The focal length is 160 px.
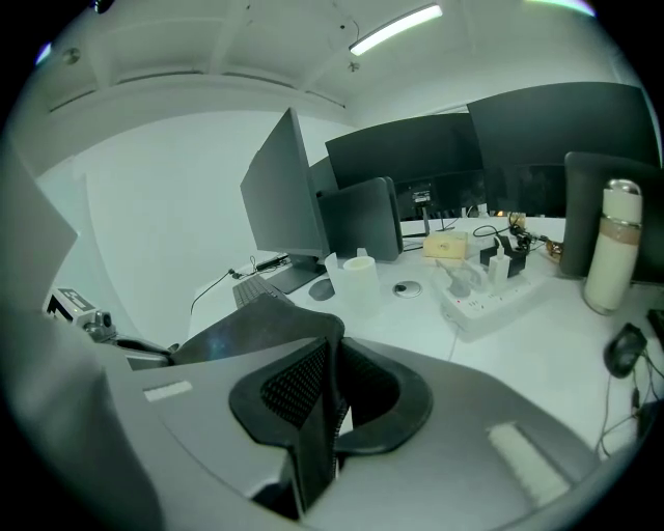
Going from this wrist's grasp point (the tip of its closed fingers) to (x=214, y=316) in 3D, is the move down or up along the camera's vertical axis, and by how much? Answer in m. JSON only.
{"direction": "down", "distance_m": 0.127}

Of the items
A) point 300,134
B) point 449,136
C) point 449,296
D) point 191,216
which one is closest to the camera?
point 449,296

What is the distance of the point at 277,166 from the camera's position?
1.079ft

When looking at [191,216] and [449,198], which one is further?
[191,216]

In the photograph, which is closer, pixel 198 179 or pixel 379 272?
pixel 379 272

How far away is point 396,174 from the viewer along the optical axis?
1.643ft

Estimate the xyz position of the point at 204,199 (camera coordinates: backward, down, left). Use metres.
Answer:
(-1.265, -0.640, 1.301)

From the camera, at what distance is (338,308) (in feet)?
1.100

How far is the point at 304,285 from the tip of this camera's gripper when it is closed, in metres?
0.389

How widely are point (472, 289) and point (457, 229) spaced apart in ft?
1.577

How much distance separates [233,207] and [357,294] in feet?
5.766

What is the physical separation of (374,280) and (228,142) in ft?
7.210

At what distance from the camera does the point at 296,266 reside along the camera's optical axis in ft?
2.079

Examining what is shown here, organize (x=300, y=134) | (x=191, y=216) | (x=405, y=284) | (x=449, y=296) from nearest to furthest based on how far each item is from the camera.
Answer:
(x=449, y=296), (x=300, y=134), (x=405, y=284), (x=191, y=216)

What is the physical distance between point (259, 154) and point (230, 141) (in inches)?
69.63

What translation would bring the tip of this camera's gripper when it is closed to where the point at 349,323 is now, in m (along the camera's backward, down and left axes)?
(-0.178, 0.062, -0.038)

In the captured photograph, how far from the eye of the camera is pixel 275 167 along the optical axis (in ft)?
1.110

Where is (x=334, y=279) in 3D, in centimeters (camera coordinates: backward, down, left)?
(-32.4, 3.6, -0.3)

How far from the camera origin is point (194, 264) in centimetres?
123.2

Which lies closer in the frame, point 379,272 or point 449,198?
point 379,272

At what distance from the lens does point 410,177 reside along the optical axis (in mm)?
492

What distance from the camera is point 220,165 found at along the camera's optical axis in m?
1.327

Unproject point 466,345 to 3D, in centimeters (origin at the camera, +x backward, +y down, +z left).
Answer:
(-16.3, 11.6, -18.5)

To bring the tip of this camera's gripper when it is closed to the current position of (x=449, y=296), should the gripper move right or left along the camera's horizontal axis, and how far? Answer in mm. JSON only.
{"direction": "right", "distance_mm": 204}

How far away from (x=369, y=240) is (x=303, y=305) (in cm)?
26.9

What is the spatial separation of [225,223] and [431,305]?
71.85 inches

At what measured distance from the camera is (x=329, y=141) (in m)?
0.514
